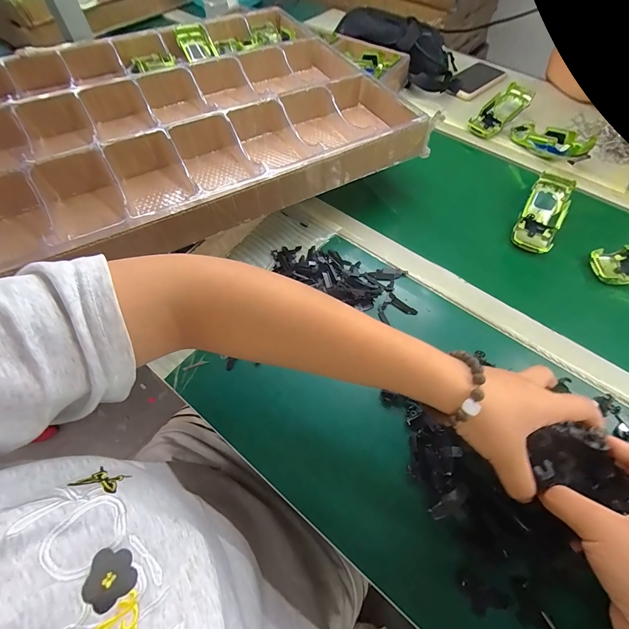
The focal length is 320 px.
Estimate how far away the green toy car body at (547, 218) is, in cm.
46.7
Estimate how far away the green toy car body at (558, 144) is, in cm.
53.2
